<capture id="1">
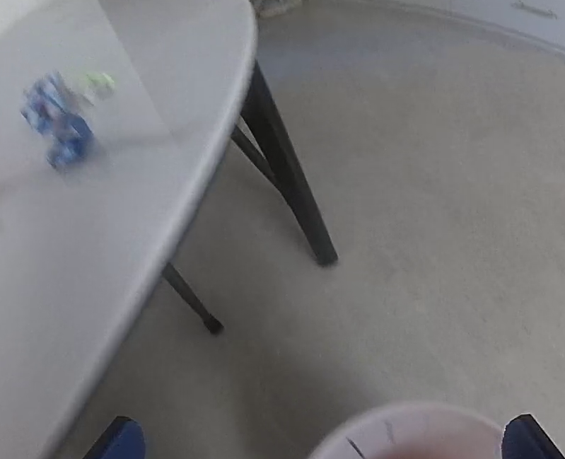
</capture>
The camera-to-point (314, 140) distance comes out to 56.0 in.
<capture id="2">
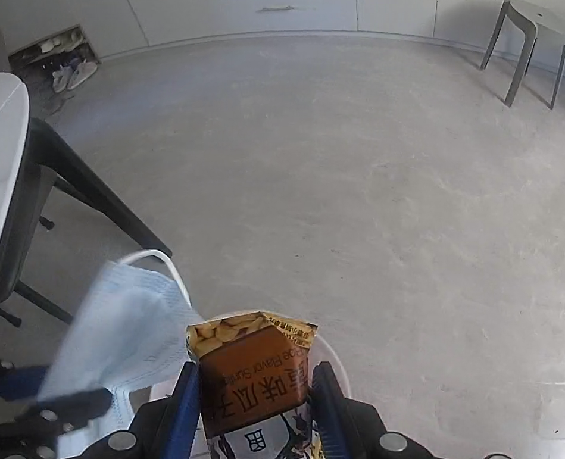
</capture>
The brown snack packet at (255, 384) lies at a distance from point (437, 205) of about 45.2 in.
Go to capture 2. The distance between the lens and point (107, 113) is 65.8 in.
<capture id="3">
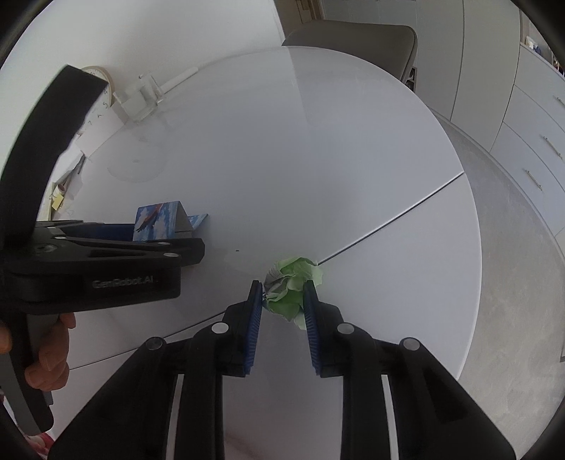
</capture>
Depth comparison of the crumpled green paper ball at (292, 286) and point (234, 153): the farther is point (234, 153).
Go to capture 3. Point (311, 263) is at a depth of 5.3 in.
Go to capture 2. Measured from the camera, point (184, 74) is 67.9 in away.
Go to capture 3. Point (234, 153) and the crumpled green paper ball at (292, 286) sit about 6.9 in from each other.
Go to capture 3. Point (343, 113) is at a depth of 8.8 in.
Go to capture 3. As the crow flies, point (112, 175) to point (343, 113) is 16.6 in.
